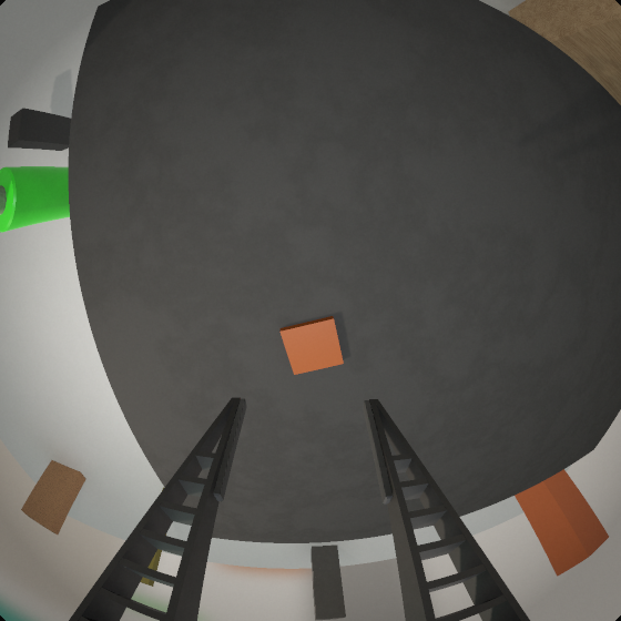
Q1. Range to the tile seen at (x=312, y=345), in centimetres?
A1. About 27 centimetres

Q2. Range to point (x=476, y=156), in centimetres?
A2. About 21 centimetres

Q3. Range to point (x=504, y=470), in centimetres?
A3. About 45 centimetres

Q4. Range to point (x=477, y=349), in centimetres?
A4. About 30 centimetres

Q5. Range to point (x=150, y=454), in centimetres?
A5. About 35 centimetres

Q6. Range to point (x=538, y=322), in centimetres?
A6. About 29 centimetres

